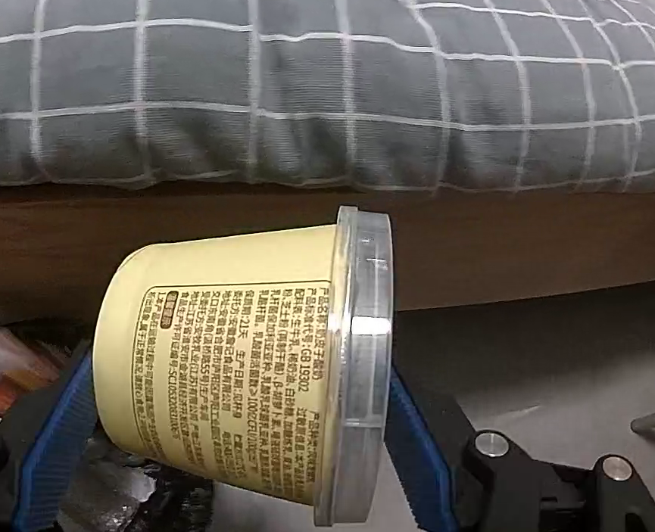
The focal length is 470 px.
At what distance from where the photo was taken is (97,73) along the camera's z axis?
16.3cm

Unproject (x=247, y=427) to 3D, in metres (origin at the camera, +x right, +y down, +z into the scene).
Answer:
(-0.015, 0.033, 0.089)

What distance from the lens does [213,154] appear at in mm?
193

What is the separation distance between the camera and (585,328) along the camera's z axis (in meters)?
0.750

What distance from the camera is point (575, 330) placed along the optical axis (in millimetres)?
745

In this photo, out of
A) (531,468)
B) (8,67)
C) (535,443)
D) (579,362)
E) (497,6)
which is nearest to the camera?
(531,468)

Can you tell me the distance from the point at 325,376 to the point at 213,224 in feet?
0.640

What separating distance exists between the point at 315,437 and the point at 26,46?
0.192 metres

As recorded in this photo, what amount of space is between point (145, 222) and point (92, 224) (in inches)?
1.29

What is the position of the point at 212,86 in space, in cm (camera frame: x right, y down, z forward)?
(-4.6, -7.4, 17.8)

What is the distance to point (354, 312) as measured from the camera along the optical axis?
92 millimetres

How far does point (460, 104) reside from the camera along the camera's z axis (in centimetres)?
20.9

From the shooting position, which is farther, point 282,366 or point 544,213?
point 544,213

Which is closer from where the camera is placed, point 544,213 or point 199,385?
point 199,385

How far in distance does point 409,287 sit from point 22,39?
32.5cm

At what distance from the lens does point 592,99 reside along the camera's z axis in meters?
0.223

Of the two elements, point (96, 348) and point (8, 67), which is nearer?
point (96, 348)

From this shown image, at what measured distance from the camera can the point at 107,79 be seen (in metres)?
0.164

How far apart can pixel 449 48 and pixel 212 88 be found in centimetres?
11.8

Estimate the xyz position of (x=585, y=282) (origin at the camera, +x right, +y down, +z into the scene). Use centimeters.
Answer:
(28.0, 2.2, 44.8)

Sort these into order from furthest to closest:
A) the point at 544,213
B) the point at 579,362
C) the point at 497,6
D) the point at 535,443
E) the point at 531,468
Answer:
1. the point at 579,362
2. the point at 535,443
3. the point at 544,213
4. the point at 497,6
5. the point at 531,468

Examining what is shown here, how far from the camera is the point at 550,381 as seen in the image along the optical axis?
0.688m

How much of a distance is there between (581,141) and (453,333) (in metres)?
0.506
